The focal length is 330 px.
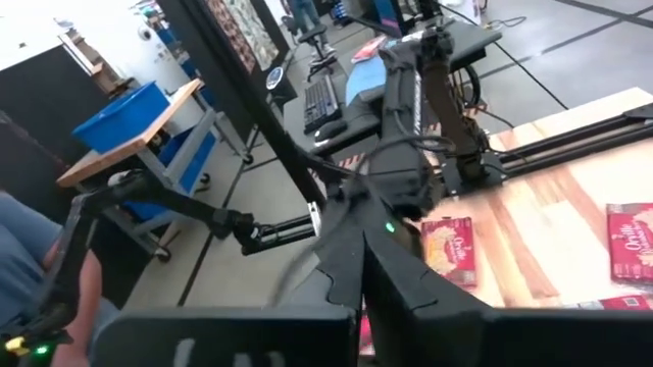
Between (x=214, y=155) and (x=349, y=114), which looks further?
(x=214, y=155)

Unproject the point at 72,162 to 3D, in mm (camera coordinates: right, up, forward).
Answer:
(-1977, 168, 2506)

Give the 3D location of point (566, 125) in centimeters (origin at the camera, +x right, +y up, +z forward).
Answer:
(56.2, 13.9, 77.5)

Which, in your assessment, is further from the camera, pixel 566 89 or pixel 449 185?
pixel 566 89

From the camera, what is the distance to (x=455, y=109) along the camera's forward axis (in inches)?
23.67

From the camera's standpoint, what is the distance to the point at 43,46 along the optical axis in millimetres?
2673

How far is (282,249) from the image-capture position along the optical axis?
2.30m

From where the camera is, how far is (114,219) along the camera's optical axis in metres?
2.57

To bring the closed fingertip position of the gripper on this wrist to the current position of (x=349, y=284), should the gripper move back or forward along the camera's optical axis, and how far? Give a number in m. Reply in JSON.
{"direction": "back", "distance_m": 0.042}

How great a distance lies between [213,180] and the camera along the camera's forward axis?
12.235 ft

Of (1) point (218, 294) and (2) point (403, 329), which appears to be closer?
(2) point (403, 329)

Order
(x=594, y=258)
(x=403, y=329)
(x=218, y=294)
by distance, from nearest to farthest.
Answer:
(x=403, y=329)
(x=594, y=258)
(x=218, y=294)

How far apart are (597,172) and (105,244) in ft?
9.94

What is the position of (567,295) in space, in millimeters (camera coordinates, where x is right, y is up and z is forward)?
(365, -170, 502)

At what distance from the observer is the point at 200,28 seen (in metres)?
0.56

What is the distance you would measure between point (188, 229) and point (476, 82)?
9.070 ft

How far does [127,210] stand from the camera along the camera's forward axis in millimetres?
2657

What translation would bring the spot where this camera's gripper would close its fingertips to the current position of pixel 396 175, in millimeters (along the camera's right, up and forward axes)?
(56, 27, 221)

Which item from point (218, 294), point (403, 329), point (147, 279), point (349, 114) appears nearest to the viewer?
point (403, 329)

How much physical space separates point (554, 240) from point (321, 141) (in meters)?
0.72

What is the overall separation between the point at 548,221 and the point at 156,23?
4.92 metres

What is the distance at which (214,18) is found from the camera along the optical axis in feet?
1.86

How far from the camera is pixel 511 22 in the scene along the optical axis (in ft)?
11.61

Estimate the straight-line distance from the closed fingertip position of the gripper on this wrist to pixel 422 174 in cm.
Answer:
24.0

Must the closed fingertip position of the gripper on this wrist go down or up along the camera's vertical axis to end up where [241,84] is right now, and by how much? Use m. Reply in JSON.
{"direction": "up", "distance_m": 0.211}

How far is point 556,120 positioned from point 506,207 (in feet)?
1.01

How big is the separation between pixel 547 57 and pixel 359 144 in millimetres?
2539
